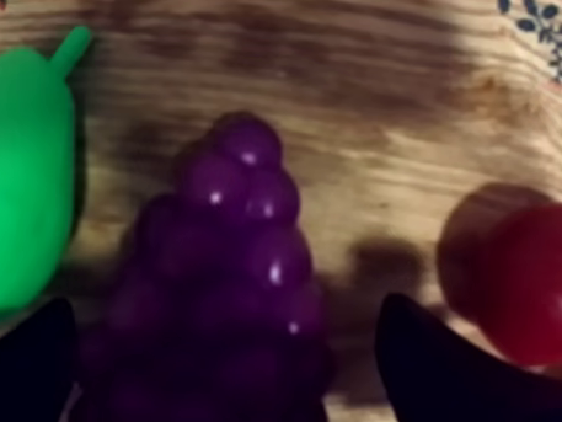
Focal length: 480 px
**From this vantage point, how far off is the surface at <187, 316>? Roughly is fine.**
I'd estimate 10 cm.

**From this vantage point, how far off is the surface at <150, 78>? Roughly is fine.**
I'd estimate 13 cm.

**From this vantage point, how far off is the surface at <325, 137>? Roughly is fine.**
I'd estimate 14 cm.

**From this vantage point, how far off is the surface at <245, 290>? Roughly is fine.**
I'd estimate 10 cm.

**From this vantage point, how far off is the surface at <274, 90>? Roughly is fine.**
I'd estimate 14 cm.

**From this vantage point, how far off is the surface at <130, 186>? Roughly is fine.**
I'd estimate 14 cm.

